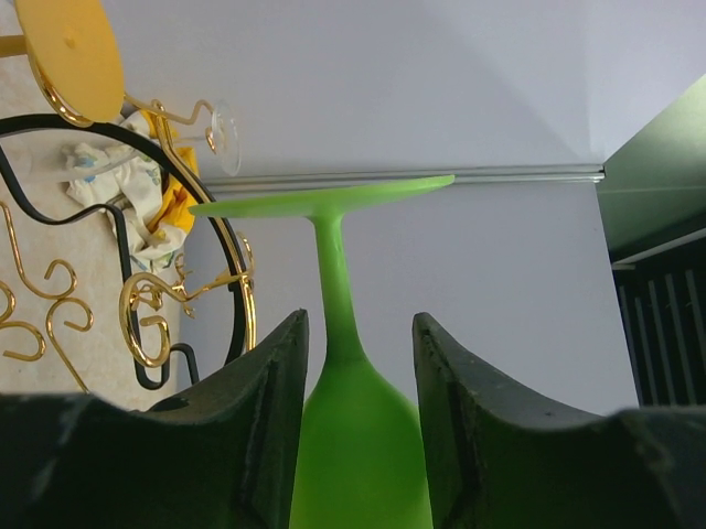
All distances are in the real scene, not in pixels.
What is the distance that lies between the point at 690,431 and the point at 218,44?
67.4 centimetres

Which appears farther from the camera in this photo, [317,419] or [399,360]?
[399,360]

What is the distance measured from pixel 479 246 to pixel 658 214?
1362 mm

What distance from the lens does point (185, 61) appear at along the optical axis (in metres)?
0.615

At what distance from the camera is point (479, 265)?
96.9 centimetres

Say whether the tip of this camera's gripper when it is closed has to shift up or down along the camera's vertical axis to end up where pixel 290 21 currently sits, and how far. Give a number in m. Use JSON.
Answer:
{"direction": "up", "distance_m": 0.335}

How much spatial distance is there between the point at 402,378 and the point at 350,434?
0.815 m

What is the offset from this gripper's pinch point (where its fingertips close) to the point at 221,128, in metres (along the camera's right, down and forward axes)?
(-0.130, -0.147, 0.253)

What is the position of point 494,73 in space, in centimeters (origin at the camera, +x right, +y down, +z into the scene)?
(21.3, -30.0, 66.9)

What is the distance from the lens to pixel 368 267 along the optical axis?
96.1 centimetres

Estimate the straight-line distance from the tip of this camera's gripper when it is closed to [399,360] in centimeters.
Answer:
79.2

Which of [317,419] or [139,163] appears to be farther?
[139,163]

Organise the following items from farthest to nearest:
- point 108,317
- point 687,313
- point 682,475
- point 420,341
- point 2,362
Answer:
point 687,313 → point 108,317 → point 2,362 → point 420,341 → point 682,475

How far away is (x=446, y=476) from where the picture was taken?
3.31 inches

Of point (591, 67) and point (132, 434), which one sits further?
point (591, 67)

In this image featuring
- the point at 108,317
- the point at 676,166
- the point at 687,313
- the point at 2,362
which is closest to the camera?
the point at 2,362

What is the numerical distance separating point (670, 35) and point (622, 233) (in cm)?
171.8

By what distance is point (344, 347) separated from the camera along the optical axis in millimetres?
130

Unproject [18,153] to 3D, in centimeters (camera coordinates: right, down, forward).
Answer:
(-37.7, -12.4, 47.2)

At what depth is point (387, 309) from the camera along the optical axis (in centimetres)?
94.1

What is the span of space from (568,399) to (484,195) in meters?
0.481

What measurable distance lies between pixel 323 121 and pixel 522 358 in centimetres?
63.5

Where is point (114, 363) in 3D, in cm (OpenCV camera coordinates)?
(-36.6, 14.7, 63.9)

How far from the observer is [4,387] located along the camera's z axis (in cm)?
44.4

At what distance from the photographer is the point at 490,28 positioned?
1.889 ft

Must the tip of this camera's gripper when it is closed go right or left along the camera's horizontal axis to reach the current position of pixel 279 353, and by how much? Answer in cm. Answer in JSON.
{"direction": "left", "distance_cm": 2.0}

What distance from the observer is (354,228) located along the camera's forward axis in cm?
98.1
